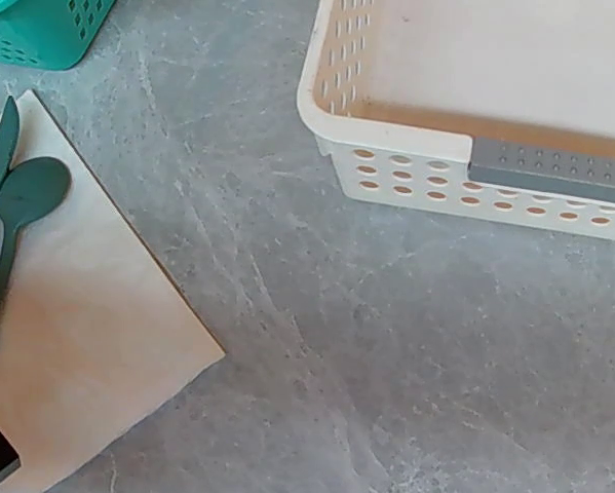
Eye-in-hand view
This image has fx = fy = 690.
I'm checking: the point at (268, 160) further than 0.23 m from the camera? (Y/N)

Y.

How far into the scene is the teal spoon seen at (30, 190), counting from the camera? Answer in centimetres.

Roughly 33.8 cm.

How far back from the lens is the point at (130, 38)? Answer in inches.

Roughly 14.9 in.

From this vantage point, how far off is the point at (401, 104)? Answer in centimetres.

Roughly 33.3 cm.

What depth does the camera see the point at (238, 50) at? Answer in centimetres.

Roughly 36.3 cm.

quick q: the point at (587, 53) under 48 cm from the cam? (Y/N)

Y.

